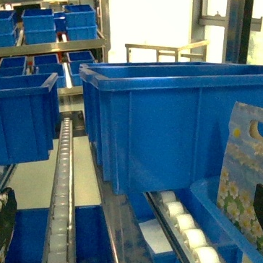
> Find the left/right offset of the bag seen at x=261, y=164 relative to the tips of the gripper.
right 5.8 in
